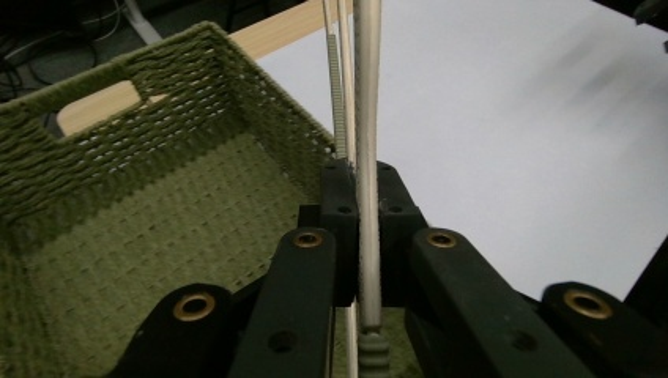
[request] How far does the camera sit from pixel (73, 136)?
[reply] 0.31 metres
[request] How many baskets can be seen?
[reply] There is one basket.
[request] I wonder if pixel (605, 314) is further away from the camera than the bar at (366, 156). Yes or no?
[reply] no
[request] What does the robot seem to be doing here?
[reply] Handling thin sticks at a basket
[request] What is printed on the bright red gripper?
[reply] The gripper is black, not red.
